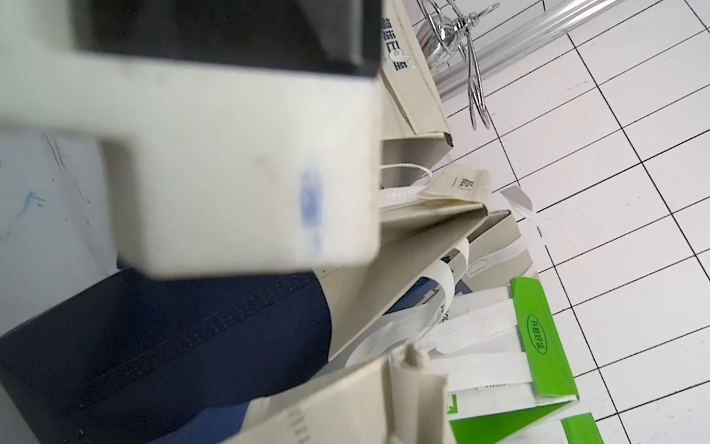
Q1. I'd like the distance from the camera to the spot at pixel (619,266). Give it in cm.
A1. 52.5 cm.

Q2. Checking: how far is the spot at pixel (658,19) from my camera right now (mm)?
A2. 615 mm.

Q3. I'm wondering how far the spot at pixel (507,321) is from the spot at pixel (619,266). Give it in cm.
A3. 27.7 cm.

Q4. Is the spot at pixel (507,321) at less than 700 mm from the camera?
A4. Yes.

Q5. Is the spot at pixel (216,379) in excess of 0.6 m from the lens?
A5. No.

